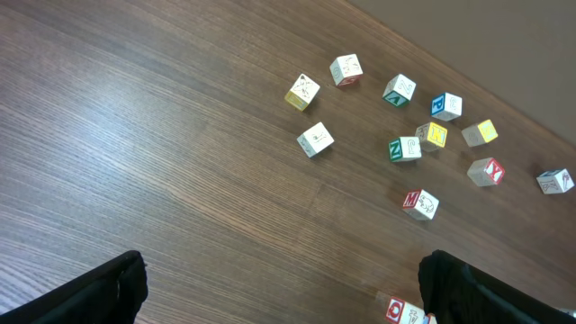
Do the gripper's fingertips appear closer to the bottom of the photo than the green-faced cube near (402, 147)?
Yes.
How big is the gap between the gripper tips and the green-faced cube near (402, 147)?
33.7cm.
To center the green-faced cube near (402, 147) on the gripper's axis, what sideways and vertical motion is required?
Right by 15.3cm; down by 8.1cm.
